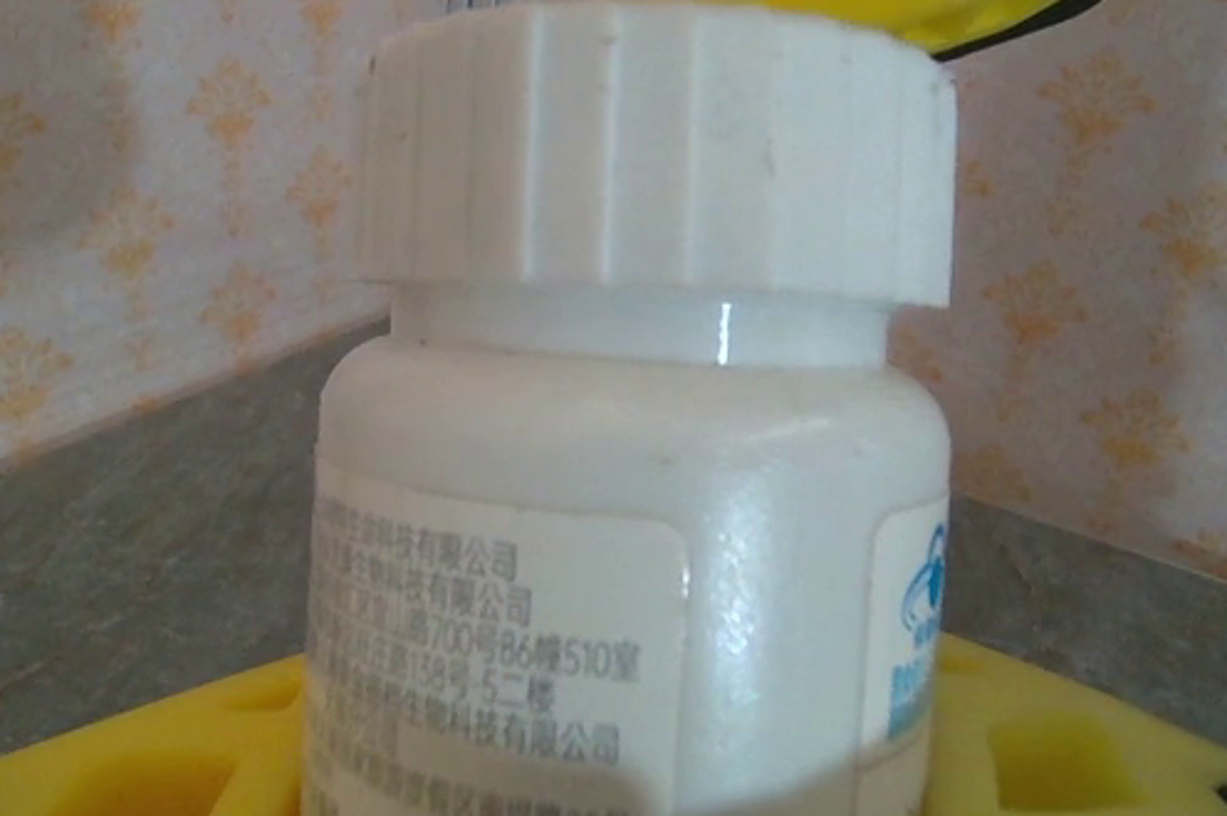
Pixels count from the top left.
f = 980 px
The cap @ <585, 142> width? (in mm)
16 mm
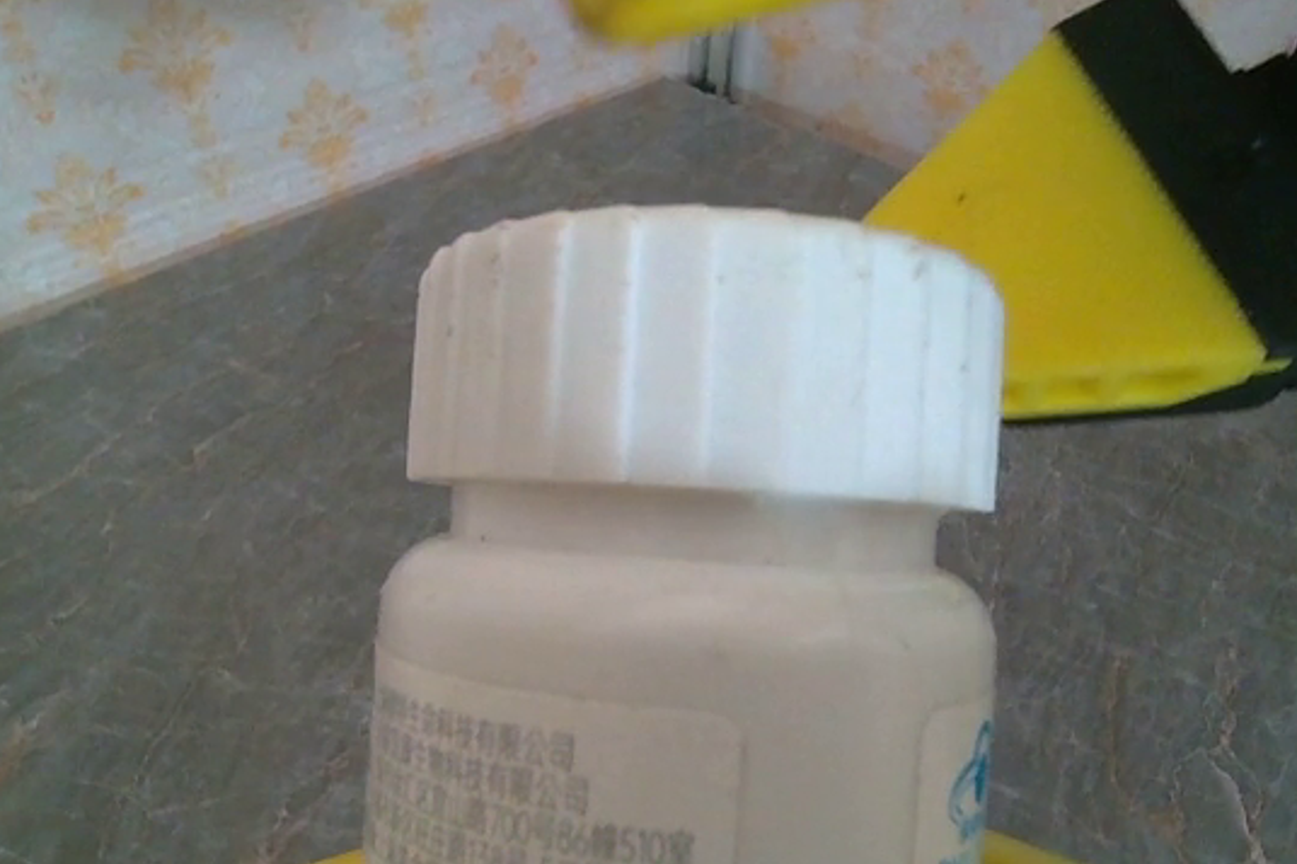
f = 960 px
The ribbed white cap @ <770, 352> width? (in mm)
17 mm
